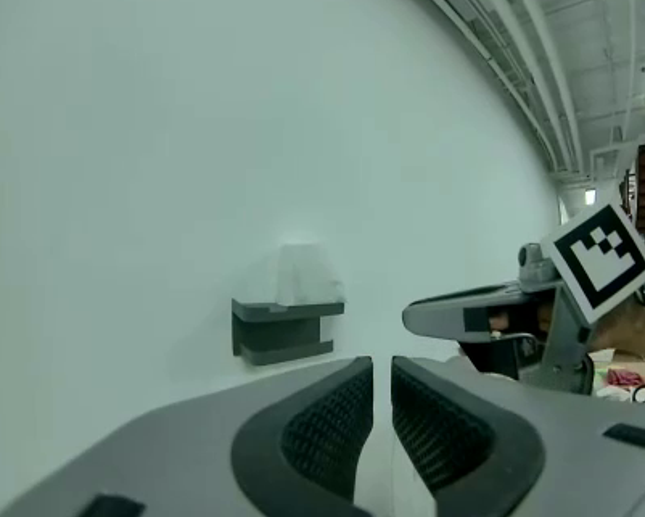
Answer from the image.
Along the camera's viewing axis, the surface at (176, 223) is 13.8 inches out.
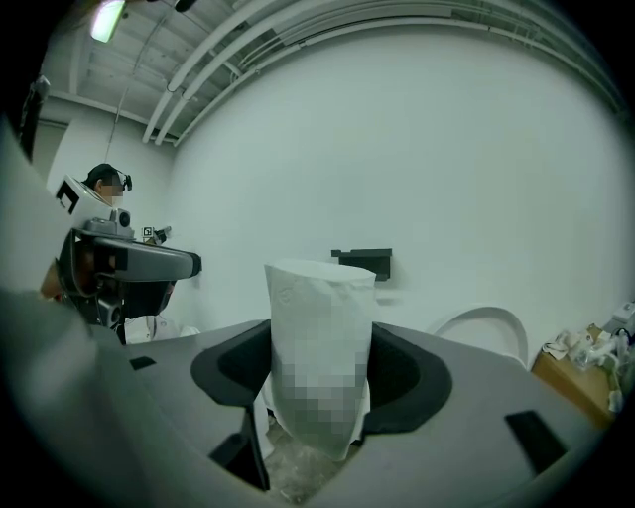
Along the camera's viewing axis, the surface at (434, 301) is 14.9 inches out.
